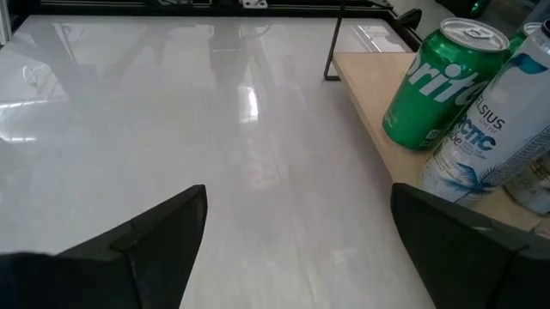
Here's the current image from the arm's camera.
the surface at (213, 282) distance to camera ... 24.7 centimetres
depth reading for the surface at (296, 176) ... 33.1 centimetres
estimated depth of the surface at (39, 88) ... 39.2 centimetres
lens-to-surface at (51, 114) distance ... 36.1 centimetres
d(the surface at (153, 235), the surface at (391, 28)) ... 69.3 centimetres
